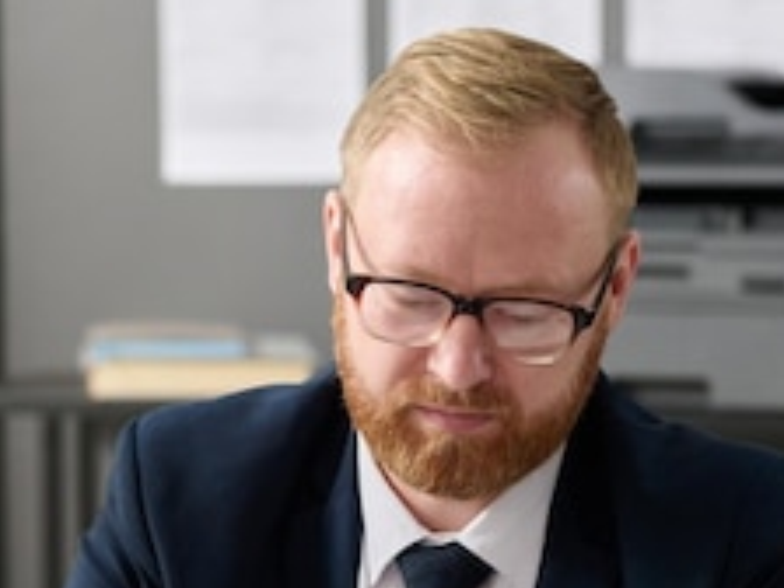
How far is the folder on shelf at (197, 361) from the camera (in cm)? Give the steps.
Edge pixels: (80, 361), (315, 361)
True size ≈ 29.6 cm
Size in pixels = 315 - 80 = 235 px
Focal length ≈ 3510 px
Distance = focal length × true size / size in pixels = 3510 × 29.6 / 235 = 442.1 cm
